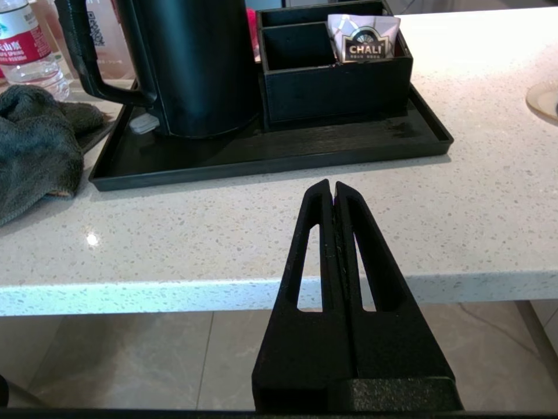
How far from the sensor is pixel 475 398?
0.95 m

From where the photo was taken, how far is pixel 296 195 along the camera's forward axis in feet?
1.16

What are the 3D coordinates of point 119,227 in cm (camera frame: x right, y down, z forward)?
(-14.2, 1.6, 34.2)

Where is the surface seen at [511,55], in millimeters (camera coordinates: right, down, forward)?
(337, -224, 531)

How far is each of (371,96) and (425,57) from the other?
190 mm

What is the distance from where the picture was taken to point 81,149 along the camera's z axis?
1.346ft

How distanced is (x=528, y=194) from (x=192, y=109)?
0.33m

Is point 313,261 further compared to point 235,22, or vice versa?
point 235,22

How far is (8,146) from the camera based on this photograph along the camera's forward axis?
0.40 metres

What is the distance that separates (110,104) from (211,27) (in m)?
0.21

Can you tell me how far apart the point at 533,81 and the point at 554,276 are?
0.32 metres

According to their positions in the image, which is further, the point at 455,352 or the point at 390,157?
the point at 455,352

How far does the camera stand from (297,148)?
40.0cm

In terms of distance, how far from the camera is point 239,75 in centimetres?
40.4

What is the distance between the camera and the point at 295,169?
0.38m

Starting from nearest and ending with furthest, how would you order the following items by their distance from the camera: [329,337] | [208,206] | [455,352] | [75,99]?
[329,337] → [208,206] → [75,99] → [455,352]

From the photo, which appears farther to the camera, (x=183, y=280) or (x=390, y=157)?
(x=390, y=157)

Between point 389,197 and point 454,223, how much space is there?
0.196ft

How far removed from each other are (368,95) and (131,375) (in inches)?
40.58

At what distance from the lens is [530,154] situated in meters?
0.36

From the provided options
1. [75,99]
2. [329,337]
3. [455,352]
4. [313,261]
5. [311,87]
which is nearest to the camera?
[329,337]

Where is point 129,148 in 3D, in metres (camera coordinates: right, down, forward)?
(-0.164, -0.067, 0.423)

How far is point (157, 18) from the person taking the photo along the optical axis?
345 millimetres
